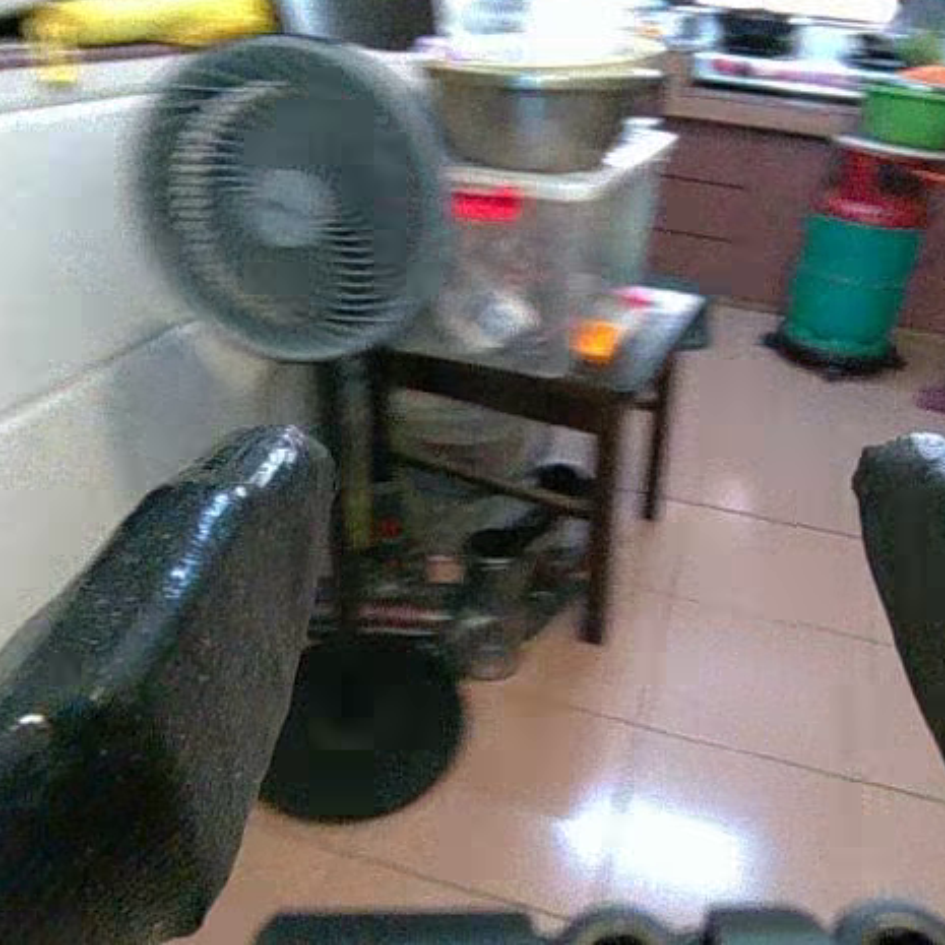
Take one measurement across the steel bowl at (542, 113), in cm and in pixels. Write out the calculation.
True span ≈ 10.8 cm
Edges: (541, 172), (544, 70)
Apparent span = √((544 − 541)² + (172 − 70)²) = 102 px
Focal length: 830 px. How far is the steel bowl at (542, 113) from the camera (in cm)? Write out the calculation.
Distance = focal length × true span ÷ apparent span = 830 × 10.8 ÷ 102 = 87.9 cm
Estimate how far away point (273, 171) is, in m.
0.629
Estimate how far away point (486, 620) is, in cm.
106.7
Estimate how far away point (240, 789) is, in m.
0.074
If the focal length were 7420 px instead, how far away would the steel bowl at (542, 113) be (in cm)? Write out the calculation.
Distance = focal length × true span ÷ apparent span = 7420 × 10.8 ÷ 102 = 785.6 cm
